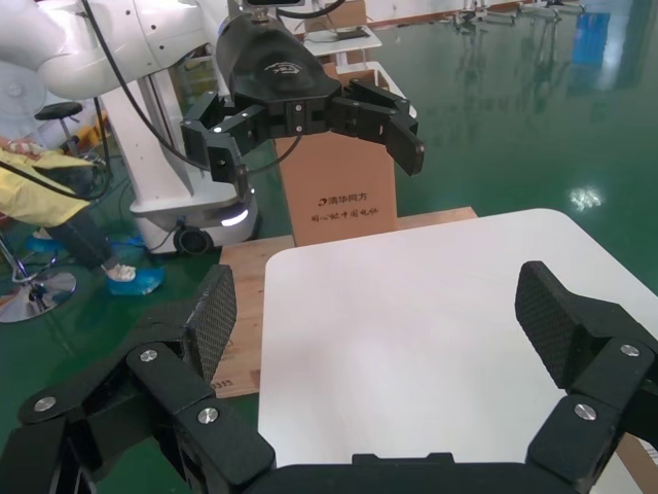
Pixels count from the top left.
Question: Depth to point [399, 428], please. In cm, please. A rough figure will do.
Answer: About 48 cm from the camera.

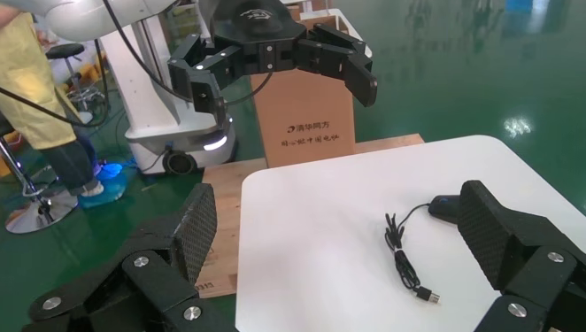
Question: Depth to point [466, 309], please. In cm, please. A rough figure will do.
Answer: About 48 cm from the camera.

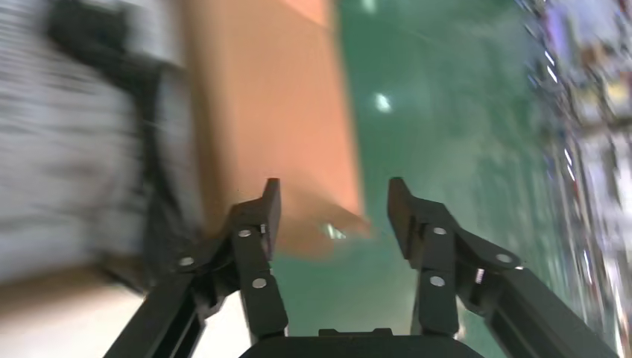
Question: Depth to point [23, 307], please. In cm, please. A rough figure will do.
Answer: About 18 cm from the camera.

